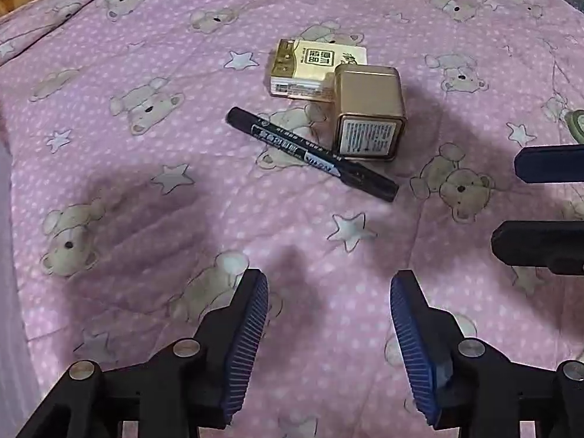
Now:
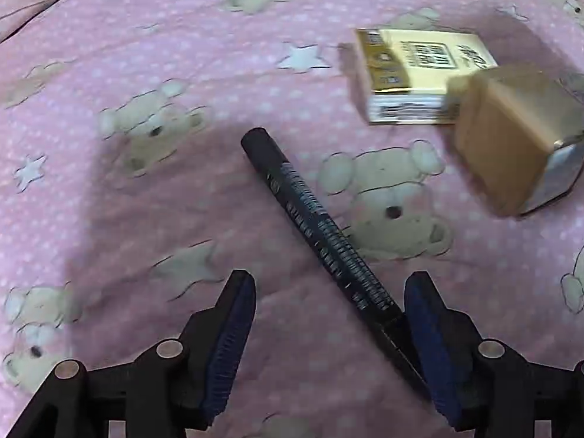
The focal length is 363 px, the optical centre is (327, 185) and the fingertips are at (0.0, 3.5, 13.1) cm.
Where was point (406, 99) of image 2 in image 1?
[291, 81]
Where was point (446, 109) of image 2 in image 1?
[321, 91]
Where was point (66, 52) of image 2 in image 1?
[75, 62]
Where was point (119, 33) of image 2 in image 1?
[116, 48]
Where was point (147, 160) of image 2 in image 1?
[144, 125]
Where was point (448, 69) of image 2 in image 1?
[325, 66]
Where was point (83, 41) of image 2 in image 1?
[89, 53]
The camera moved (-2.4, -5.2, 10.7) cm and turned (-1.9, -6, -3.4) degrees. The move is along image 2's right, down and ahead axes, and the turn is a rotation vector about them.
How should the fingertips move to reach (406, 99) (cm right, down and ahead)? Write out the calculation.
Match in image 1: (291, 81)
Lens distortion: too large to triangulate
Depth ≈ 15.9 cm
Right of the camera ≈ 3.6 cm
Down from the camera ≈ -3.9 cm
From the fingertips = (right, down, depth) - fingertips = (3.6, -3.9, 15.9) - (0.0, 3.5, 13.1) = (3.6, -7.4, 2.8) cm
Would the fingertips close on that exact spot? no
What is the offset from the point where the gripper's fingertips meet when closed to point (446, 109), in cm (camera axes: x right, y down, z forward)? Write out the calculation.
Match in image 1: (321, 91)
Lens distortion: too large to triangulate
Depth ≈ 16.8 cm
Right of the camera ≈ 5.8 cm
Down from the camera ≈ -3.7 cm
From the fingertips = (right, down, depth) - fingertips = (5.8, -3.7, 16.8) - (0.0, 3.5, 13.1) = (5.8, -7.2, 3.7) cm
Would the fingertips close on that exact spot? no
